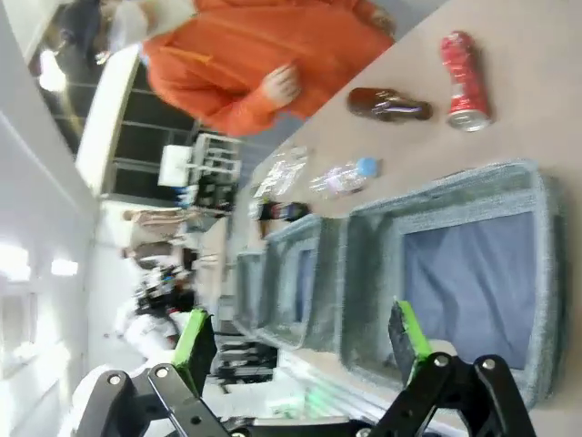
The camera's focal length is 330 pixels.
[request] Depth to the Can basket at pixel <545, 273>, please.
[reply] Around 19.3 cm.
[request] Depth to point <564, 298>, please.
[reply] Around 22.1 cm.
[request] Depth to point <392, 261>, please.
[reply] Around 45.6 cm.
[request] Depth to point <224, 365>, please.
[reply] Around 231.8 cm.
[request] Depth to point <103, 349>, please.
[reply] Around 447.9 cm.
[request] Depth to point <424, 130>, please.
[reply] Around 44.3 cm.
